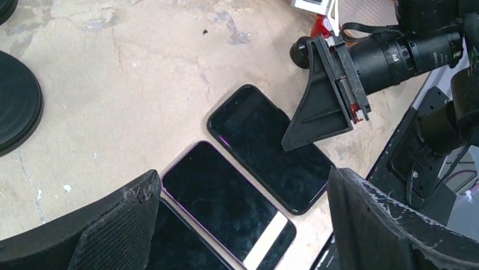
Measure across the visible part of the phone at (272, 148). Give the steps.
Real size ≈ 15.3 cm
Edges: (226, 102), (319, 195)
Apparent size = √((319 − 226)² + (195 − 102)²) = 132 px
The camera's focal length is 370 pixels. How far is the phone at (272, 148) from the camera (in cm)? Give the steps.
Distance = focal length × real size ÷ apparent size = 370 × 15.3 ÷ 132 = 42.9 cm
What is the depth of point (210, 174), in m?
0.387
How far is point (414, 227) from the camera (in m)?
0.090
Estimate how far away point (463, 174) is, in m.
0.547
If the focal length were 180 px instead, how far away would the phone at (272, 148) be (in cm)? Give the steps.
Distance = focal length × real size ÷ apparent size = 180 × 15.3 ÷ 132 = 20.9 cm
